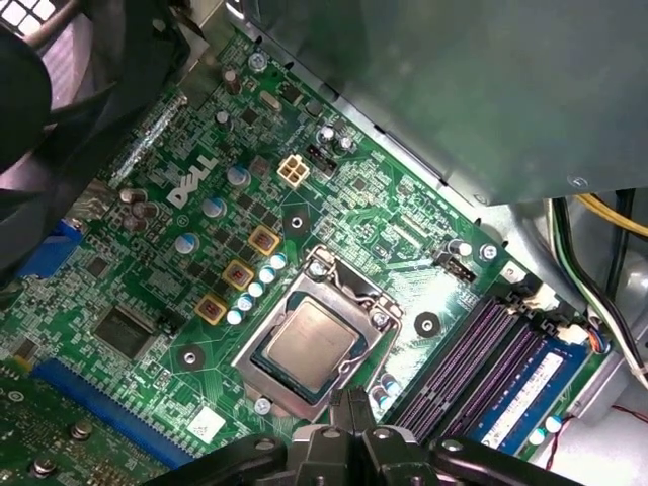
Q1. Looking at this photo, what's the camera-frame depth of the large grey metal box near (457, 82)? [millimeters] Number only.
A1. 114

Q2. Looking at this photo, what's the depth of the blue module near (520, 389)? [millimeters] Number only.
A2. 171

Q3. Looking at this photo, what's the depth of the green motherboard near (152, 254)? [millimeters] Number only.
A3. 172

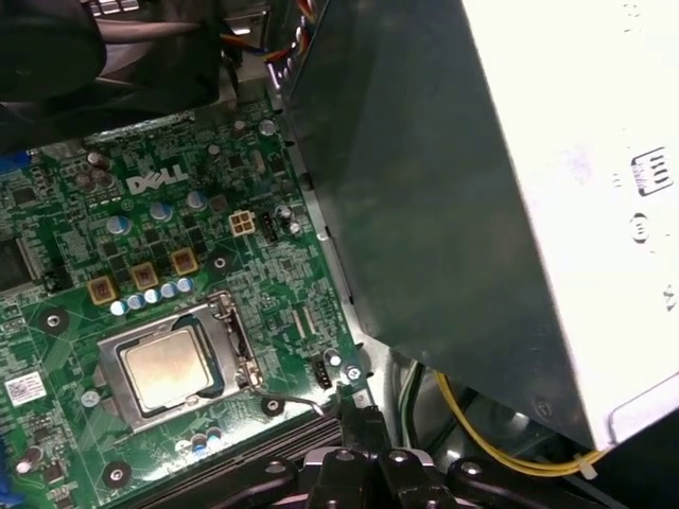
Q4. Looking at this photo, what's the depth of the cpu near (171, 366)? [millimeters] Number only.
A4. 191

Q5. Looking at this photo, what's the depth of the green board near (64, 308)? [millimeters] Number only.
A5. 184

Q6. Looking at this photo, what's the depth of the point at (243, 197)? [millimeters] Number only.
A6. 206

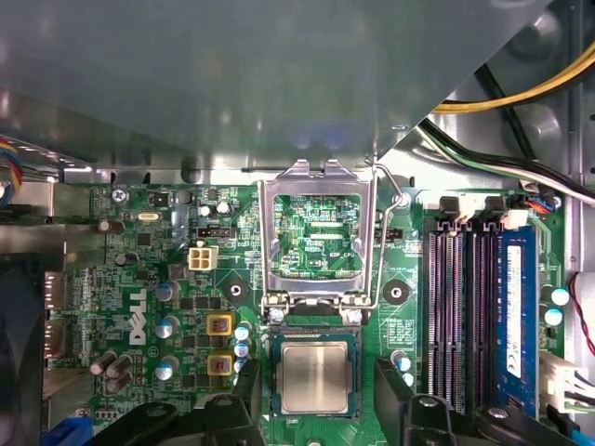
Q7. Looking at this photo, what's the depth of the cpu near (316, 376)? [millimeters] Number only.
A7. 168

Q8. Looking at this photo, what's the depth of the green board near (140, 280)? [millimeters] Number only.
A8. 174

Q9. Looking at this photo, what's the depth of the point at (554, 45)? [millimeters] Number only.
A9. 187

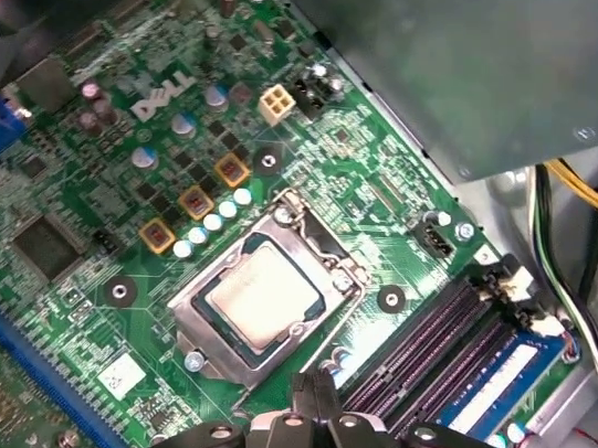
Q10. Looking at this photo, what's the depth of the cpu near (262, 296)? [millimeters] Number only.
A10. 166

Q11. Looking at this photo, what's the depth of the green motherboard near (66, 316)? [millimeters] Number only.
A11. 156

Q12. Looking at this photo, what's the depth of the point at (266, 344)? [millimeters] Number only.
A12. 165

